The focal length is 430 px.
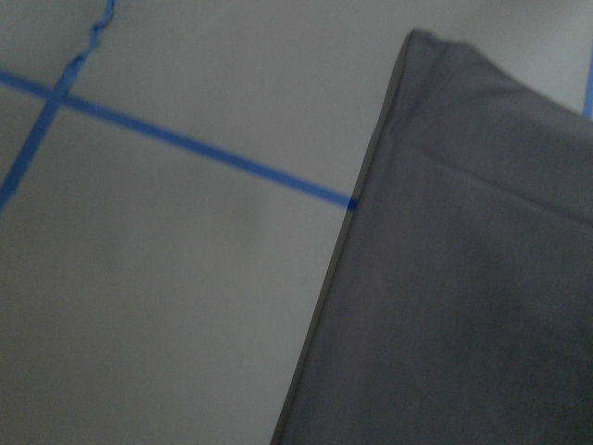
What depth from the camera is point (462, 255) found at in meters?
0.327

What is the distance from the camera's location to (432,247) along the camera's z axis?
0.323 m

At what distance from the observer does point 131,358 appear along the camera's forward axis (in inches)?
10.74

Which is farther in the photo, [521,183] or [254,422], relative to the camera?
[521,183]

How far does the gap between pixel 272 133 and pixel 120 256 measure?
5.35 inches

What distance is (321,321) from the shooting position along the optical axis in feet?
0.980

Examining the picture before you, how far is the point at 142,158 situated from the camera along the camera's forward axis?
0.970ft

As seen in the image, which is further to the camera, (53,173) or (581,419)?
(581,419)

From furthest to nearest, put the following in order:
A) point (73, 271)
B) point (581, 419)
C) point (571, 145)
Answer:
point (571, 145), point (581, 419), point (73, 271)

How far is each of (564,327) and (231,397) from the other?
0.844 feet

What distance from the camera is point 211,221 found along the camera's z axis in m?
0.297

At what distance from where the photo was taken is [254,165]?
31.0 centimetres

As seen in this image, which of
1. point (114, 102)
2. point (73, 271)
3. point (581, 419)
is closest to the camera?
point (73, 271)

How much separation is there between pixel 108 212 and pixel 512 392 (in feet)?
1.028

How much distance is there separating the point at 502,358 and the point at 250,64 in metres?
0.288

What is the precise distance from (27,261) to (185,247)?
9.7 centimetres

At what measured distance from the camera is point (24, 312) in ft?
0.873

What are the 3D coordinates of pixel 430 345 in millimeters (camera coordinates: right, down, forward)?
(96, 87, 310)

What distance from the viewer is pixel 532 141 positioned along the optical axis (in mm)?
356

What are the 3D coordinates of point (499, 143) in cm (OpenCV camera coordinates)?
(16.5, -6.6, 35.0)

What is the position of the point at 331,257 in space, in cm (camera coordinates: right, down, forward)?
(2.4, 2.3, 30.8)

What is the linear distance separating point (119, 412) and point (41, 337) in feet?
0.219

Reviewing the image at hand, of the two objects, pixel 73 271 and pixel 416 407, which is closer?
pixel 73 271
